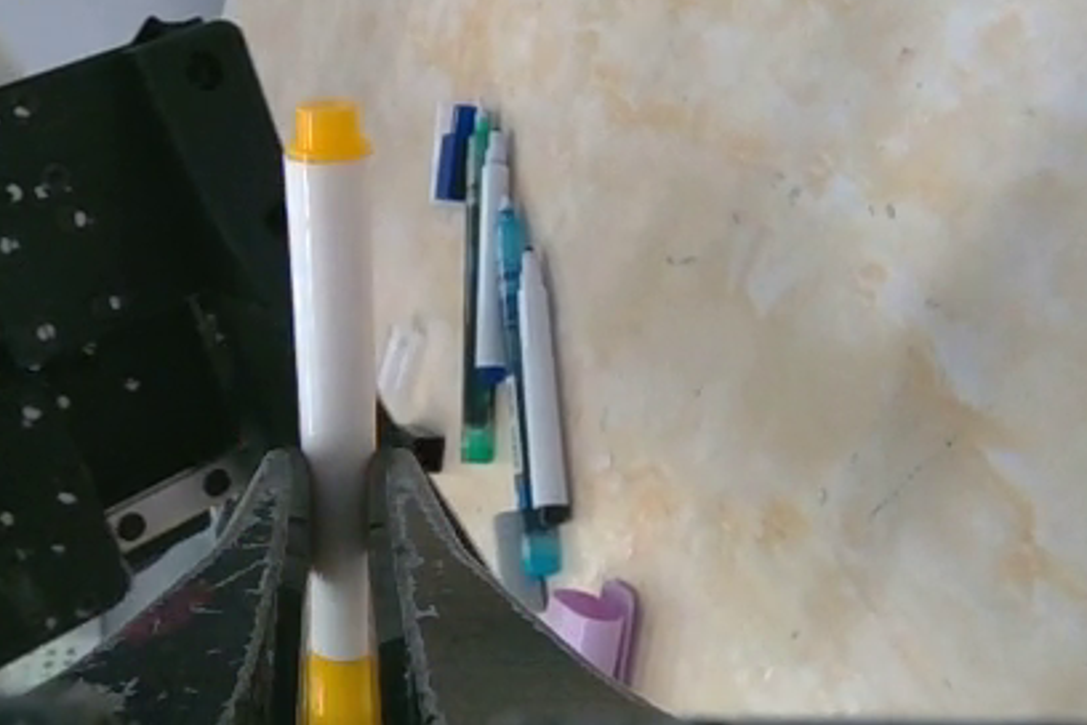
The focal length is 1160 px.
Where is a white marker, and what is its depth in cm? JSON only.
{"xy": [542, 377], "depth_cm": 34.1}
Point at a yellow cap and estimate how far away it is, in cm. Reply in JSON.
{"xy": [329, 142], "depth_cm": 12.2}
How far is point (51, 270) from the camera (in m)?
0.210
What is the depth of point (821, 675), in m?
0.238
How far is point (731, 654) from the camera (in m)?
0.264
